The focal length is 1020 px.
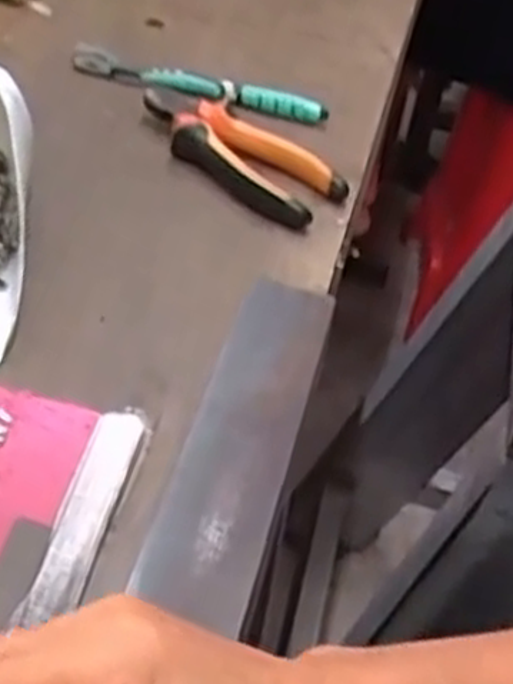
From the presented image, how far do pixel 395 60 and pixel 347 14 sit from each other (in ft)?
0.238

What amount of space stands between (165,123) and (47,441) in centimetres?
26.7

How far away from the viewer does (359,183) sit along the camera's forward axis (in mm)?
651

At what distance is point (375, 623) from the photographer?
0.746m

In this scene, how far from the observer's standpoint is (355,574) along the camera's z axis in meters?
1.259

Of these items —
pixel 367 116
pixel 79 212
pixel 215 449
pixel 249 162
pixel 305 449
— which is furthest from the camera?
pixel 305 449

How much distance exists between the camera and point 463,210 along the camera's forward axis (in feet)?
5.637

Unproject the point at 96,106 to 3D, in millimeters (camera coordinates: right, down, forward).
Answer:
(-110, -162, 689)

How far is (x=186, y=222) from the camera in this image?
60.1cm

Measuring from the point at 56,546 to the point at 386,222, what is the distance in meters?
1.319

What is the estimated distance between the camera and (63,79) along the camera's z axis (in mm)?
716

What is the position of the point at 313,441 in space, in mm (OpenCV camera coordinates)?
(80, 139, 1478)

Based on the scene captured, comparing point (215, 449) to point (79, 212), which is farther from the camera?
point (79, 212)

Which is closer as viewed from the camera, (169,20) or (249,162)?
(249,162)

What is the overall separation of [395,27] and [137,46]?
0.665 feet

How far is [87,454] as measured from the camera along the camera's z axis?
1.516 ft

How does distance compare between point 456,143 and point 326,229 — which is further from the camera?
point 456,143

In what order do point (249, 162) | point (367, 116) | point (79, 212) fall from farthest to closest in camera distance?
point (367, 116)
point (249, 162)
point (79, 212)

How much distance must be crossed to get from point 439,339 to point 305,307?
44.1cm

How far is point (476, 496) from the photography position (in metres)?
0.681

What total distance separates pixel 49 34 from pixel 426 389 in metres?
0.508

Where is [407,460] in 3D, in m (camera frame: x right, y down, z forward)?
(0.158, 0.123, 1.107)

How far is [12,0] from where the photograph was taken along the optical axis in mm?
774
